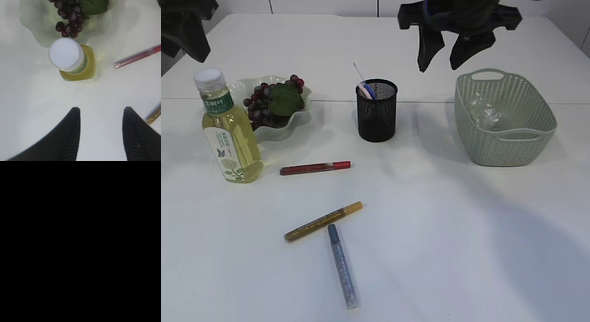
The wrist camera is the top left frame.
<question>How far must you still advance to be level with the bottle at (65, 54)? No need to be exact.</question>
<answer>9 centimeters more.</answer>
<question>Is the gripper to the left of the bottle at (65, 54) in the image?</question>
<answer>No.</answer>
